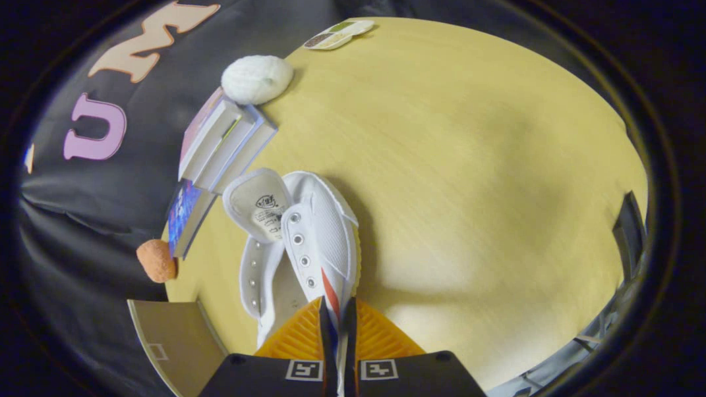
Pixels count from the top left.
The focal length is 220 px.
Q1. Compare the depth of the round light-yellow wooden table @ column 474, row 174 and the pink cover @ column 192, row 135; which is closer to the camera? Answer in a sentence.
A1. Looking at the round light-yellow wooden table @ column 474, row 174 and the pink cover @ column 192, row 135, the camera sits closer to the round light-yellow wooden table.

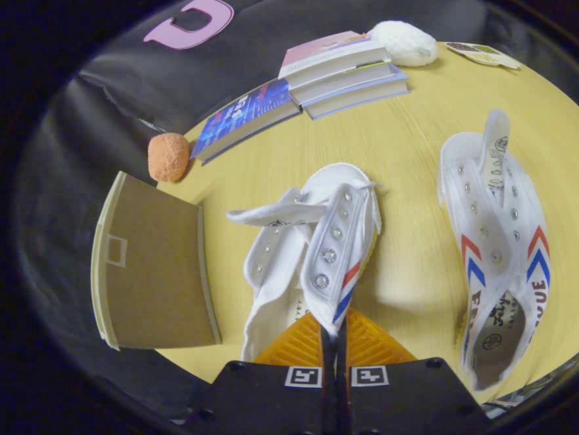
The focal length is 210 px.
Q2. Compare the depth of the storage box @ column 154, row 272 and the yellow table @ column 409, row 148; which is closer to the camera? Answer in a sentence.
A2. Looking at the storage box @ column 154, row 272 and the yellow table @ column 409, row 148, the camera sits closer to the yellow table.

